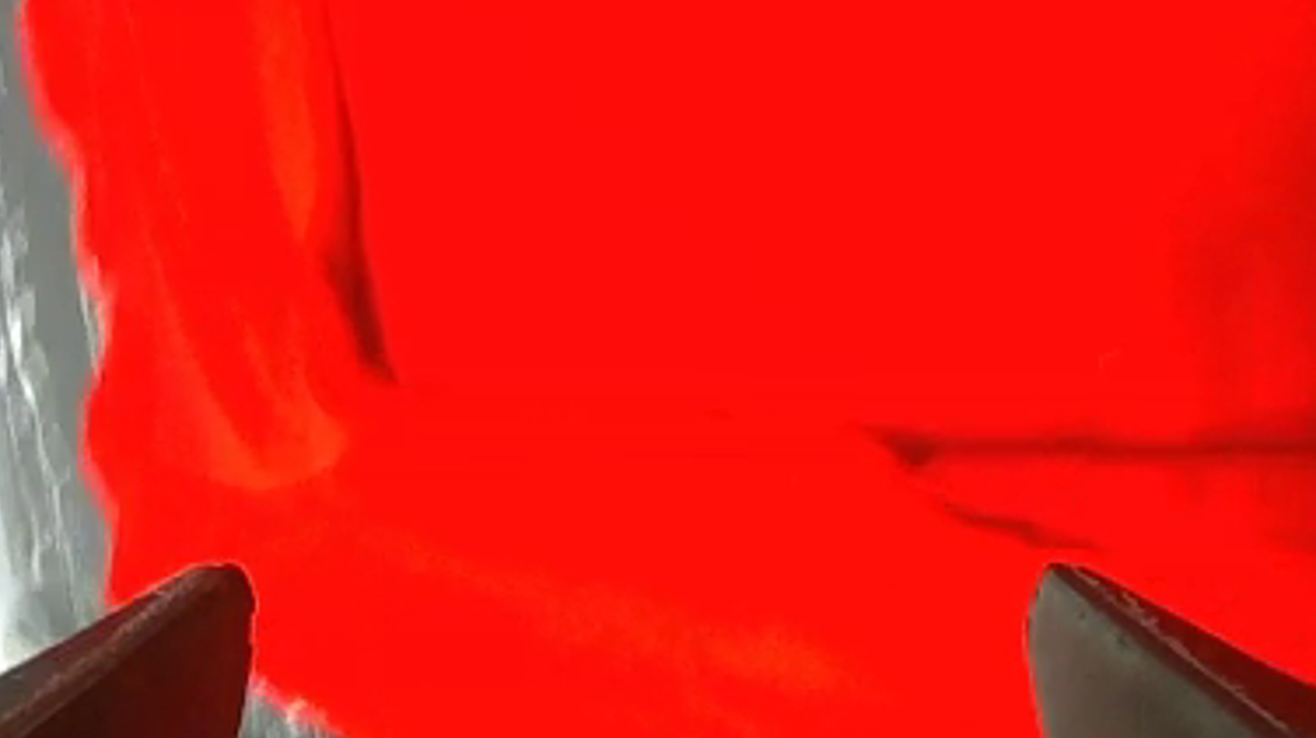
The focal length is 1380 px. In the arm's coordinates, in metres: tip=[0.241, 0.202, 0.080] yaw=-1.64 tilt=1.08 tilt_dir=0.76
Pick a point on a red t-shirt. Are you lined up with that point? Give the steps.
Red t-shirt: at (915, 29)
Going straight down, the gripper lands at: (1037, 494)
Gap right in the image ≈ -0.021 m
Gap up in the image ≈ 0.063 m
Image right, in the arm's axes = (cos(yaw), sin(yaw)) = (cos(-1.64), sin(-1.64)) = (-0.069, -0.998)
Image up, in the arm's axes = (-sin(yaw), cos(yaw)) = (0.998, -0.069)
Move = gap right × image right + gap up × image up = -0.021 × (-0.069, -0.998) + 0.063 × (0.998, -0.069) = (0.064, 0.017) m
Goal = tip + move = (0.241, 0.202) + (0.064, 0.017) = (0.305, 0.219) m
Length of the move = √(0.064² + 0.017²) = 0.066 m
Lined up (within 0.02 m)? 0.066 ≥ 0.02, so no
